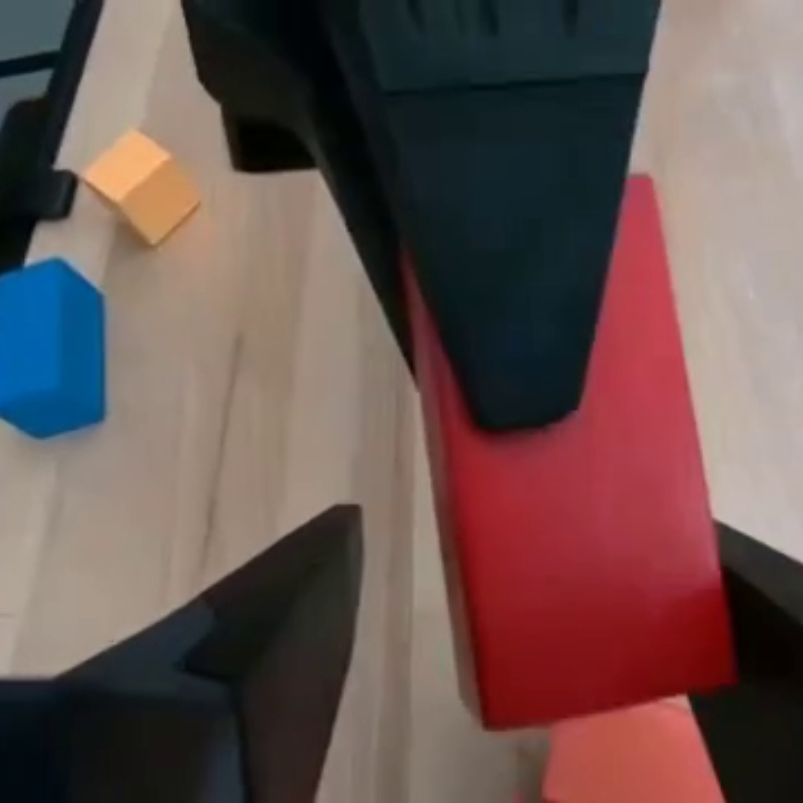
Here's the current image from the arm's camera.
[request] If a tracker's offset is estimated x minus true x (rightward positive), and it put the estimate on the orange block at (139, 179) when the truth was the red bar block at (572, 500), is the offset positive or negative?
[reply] Negative
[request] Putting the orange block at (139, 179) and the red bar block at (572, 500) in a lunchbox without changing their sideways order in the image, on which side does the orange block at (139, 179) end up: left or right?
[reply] Left
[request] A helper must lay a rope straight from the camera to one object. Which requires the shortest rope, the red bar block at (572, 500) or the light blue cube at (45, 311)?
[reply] The red bar block
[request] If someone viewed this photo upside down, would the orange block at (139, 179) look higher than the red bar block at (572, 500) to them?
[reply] No
